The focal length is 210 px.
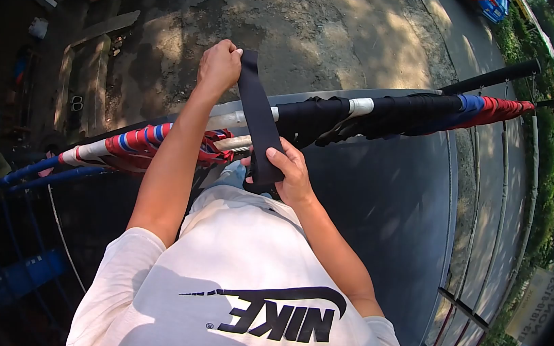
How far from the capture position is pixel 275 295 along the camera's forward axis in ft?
0.684

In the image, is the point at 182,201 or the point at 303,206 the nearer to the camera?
the point at 182,201

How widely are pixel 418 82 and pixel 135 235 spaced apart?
12.546 feet

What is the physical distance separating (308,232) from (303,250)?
53 mm

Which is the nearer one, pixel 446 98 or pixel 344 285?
pixel 344 285

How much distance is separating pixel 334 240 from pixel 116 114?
3156 mm

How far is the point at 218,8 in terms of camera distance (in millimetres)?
2246

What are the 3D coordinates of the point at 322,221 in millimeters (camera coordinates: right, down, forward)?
(81, 88, 362)

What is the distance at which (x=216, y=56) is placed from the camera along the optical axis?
0.305 metres

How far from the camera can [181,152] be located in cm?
28.6

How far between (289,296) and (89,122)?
11.313ft

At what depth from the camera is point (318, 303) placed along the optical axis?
0.216m

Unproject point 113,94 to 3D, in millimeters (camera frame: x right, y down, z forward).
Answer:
(-2458, -1130, 2258)

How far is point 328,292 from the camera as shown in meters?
0.243

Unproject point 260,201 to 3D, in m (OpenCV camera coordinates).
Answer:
(-0.039, 0.071, 0.507)

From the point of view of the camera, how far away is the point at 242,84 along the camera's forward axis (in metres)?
0.359

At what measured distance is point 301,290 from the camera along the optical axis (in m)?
0.231

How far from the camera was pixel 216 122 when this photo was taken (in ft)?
1.163

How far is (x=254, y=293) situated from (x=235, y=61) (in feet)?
1.165

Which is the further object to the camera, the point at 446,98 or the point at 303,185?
the point at 446,98

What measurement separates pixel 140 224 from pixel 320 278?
0.917 feet
